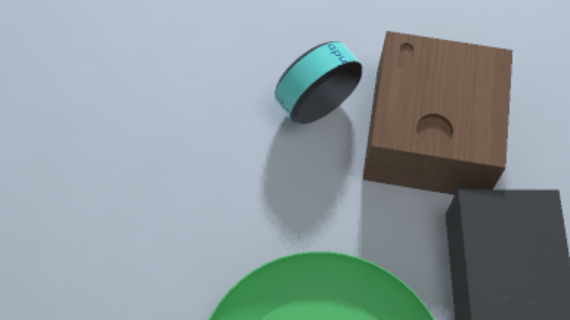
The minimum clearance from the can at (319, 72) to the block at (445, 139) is 0.016 m.
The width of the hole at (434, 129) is 0.033 m.
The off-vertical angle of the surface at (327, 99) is 0 deg.
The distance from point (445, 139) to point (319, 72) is 0.127 m.
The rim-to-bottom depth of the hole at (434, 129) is 0.007 m.
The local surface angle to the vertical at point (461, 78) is 90 deg.
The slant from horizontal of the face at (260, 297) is 29 deg.
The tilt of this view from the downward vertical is 25 deg.
